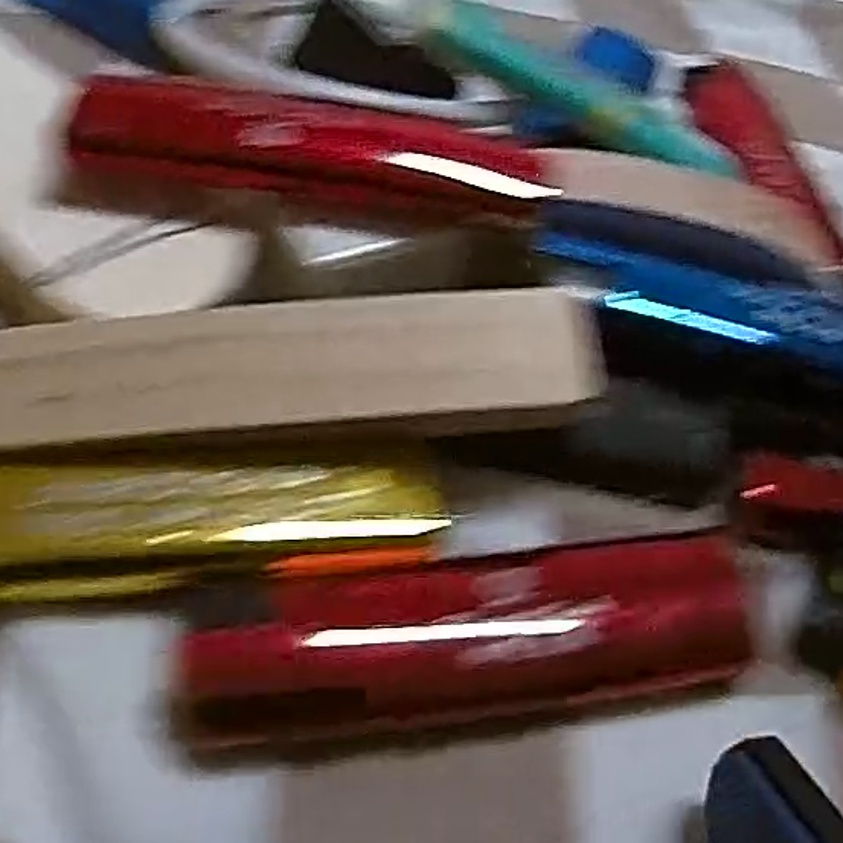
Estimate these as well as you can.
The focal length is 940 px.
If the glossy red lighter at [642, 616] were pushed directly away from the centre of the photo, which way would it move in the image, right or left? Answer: right
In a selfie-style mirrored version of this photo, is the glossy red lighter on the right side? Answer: no
